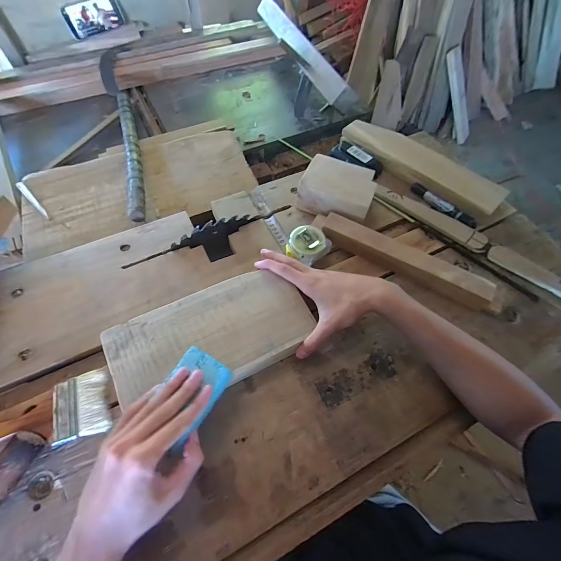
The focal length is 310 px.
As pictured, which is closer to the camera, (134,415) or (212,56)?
(134,415)

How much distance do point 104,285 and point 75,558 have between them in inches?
13.13

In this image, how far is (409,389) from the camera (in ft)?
1.397

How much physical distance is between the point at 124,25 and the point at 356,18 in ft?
5.218

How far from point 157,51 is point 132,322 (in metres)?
0.888

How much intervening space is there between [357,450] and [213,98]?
908 millimetres

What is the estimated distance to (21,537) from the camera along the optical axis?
33.0 centimetres

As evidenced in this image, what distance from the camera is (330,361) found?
437 mm

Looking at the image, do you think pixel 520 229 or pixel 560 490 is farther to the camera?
pixel 520 229

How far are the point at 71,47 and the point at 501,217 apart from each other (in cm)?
116.3

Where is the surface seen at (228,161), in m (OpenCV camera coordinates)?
(-0.114, -0.261, 0.671)

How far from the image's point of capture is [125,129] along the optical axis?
0.679 m

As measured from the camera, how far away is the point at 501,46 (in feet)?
6.502

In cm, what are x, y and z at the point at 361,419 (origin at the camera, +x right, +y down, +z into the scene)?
(10.5, 18.1, 40.0)

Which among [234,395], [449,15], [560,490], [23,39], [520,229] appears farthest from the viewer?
[449,15]

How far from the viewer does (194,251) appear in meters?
0.519

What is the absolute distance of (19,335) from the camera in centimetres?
43.8

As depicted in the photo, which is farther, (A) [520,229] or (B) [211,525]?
(A) [520,229]

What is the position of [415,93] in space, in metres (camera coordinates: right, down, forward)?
(0.825, -1.139, 1.874)

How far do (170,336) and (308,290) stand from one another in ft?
0.629

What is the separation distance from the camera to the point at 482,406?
37.9cm

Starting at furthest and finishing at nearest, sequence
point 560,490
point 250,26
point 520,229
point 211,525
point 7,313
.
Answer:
point 250,26
point 520,229
point 7,313
point 211,525
point 560,490

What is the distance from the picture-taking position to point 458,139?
195.3 cm
